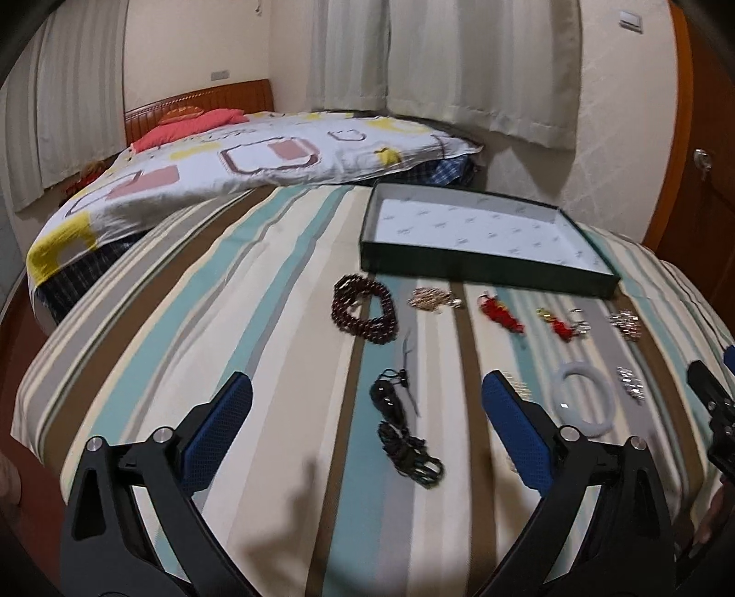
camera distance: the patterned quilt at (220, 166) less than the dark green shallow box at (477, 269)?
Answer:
No
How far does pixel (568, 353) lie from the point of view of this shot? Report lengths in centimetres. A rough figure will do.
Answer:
20 centimetres
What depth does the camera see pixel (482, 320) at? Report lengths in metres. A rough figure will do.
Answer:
0.24 metres
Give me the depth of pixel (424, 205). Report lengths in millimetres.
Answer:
428 millimetres
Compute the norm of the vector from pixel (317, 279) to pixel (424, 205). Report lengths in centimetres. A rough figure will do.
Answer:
24 centimetres
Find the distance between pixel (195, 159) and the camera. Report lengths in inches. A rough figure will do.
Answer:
23 inches
